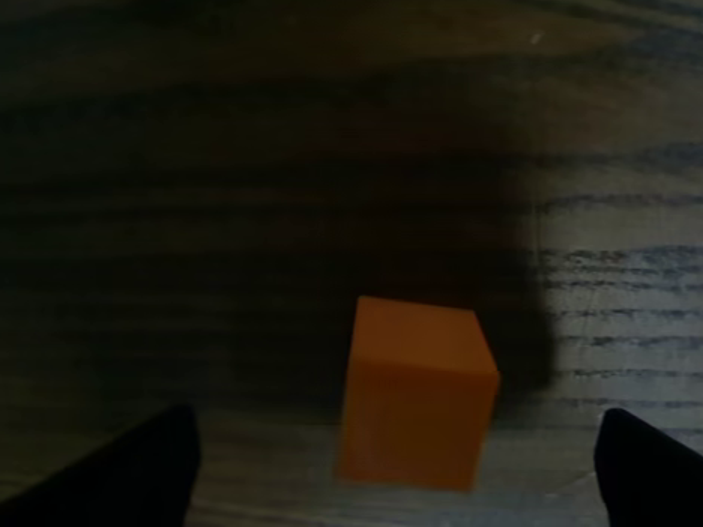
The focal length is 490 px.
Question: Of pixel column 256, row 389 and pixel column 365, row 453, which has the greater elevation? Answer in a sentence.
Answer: It's pixel column 365, row 453.

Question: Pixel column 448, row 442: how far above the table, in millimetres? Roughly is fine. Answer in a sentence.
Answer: Its height is 26 millimetres.

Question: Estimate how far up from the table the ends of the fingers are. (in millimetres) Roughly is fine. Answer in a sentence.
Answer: The tips are 17 millimetres up.

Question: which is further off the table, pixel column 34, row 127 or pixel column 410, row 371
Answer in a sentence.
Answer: Pixel column 410, row 371 is higher.

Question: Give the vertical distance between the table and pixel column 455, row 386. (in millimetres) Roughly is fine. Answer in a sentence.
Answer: It's 26 millimetres up.

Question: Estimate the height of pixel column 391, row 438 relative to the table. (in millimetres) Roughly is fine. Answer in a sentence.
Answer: Its height is 26 millimetres.

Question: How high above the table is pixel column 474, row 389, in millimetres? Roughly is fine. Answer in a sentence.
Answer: Its height is 26 millimetres.

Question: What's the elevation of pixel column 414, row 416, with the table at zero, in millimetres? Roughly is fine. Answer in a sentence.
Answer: Its height is 26 millimetres.

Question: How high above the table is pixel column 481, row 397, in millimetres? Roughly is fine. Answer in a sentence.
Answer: Its height is 26 millimetres.

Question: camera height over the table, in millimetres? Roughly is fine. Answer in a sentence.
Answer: The camera is at 99 millimetres.

